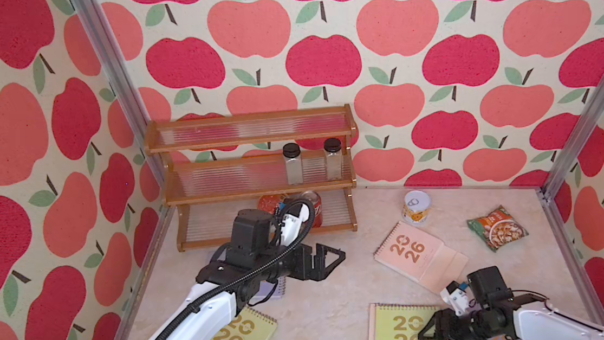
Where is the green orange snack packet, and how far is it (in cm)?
(498, 229), 109.3 cm
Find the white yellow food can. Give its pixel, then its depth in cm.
(416, 203), 111.3 cm
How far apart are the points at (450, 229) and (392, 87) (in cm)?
42.4
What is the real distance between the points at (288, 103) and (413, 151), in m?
0.386
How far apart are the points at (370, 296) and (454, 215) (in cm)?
37.7
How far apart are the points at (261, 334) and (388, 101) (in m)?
0.670
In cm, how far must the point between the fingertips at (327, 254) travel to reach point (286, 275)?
11.9
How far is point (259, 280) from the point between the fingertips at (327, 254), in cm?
20.2
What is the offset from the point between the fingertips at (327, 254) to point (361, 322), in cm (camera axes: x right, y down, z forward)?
7.7, 17.4, 14.0
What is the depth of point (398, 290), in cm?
101.4
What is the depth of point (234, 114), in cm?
106.3
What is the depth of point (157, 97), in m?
1.022
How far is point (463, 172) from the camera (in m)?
1.234
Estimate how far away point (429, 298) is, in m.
0.990
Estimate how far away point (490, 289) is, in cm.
74.7
